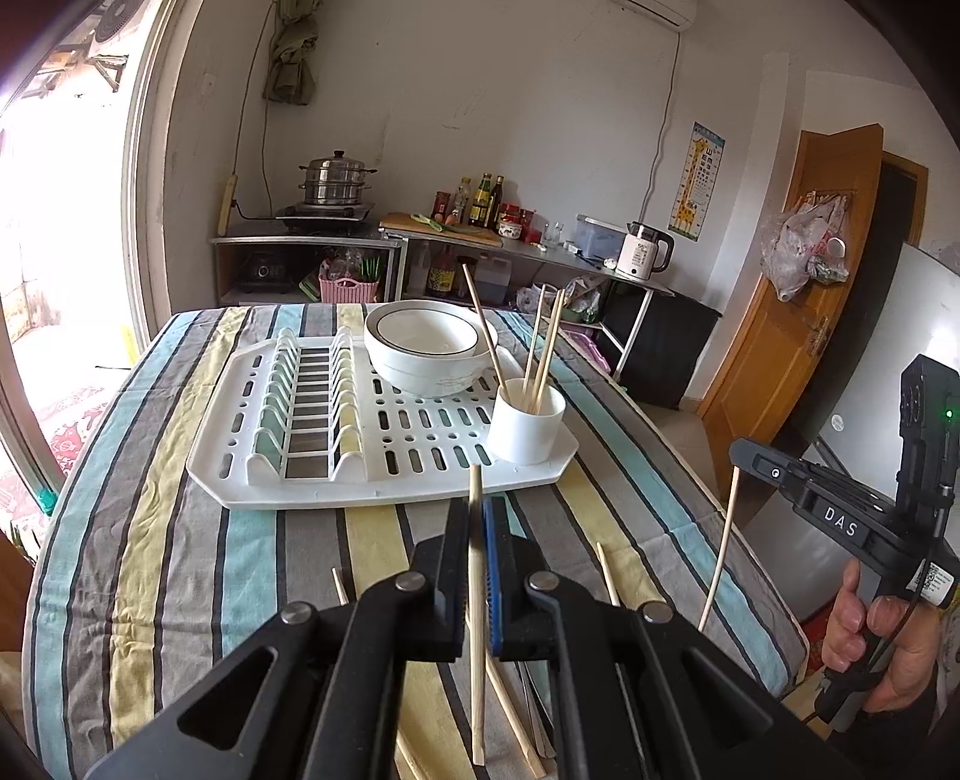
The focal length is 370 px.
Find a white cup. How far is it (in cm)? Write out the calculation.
Pixel: (518, 437)
Endpoints: (492, 415), (558, 430)
Span in the image = sqrt((558 - 492)^2 + (430 - 415)^2) = 68 px
True span: about 6.5 cm
Distance = focal length * true span / span in the image = 370 * 6.5 / 68 = 35.4 cm
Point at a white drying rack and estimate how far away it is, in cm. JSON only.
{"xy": [301, 426], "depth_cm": 34.8}
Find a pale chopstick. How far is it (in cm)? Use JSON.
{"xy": [338, 581], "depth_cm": 23.3}
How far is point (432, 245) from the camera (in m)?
1.470
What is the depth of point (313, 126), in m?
1.151
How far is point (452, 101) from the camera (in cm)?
118.7
